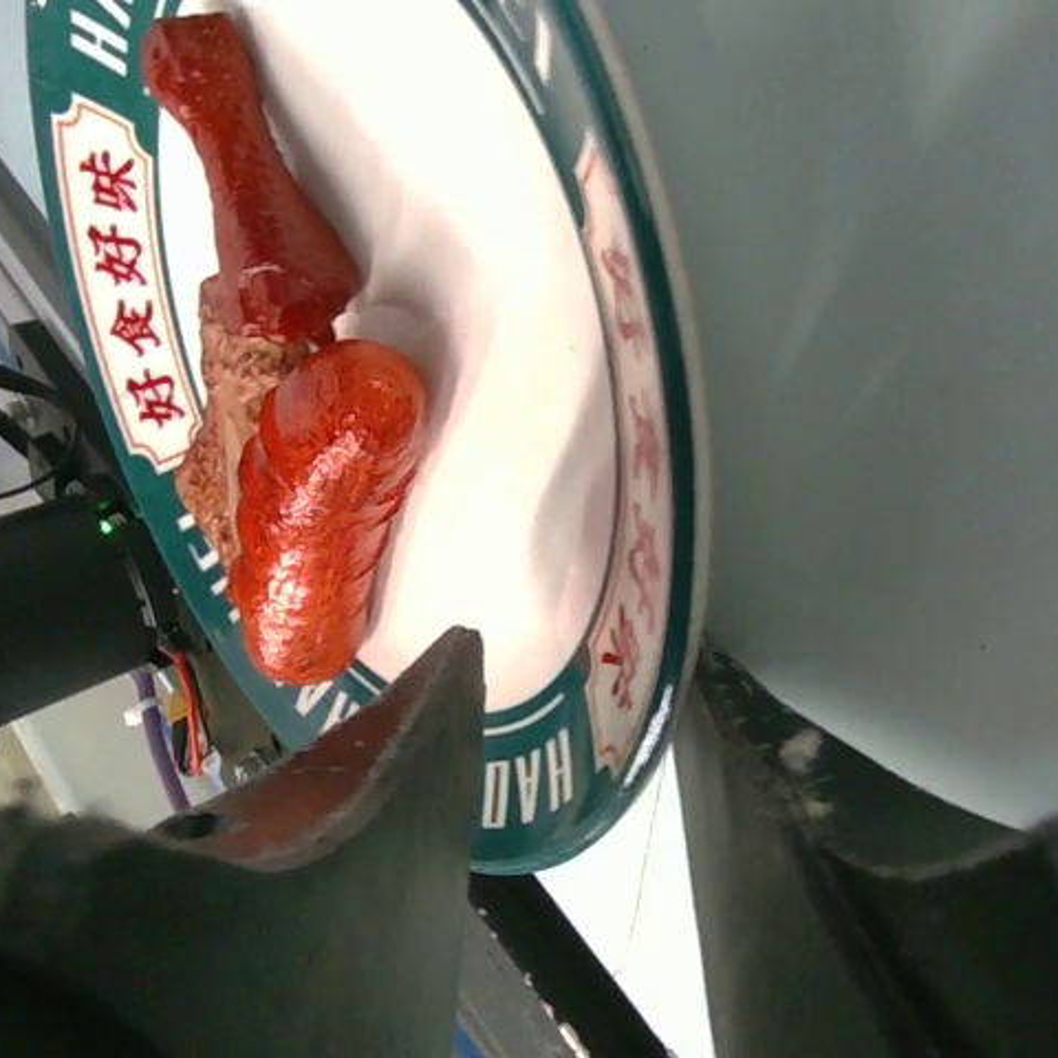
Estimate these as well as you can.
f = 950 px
**Question:** Hey, how wide's the sausages?
**Answer:** around 0.028m

**Question:** Let me know the depth of the plate.
**Answer:** around 0.141m

**Question:** Camera distance of the sausages?
**Answer:** around 0.158m

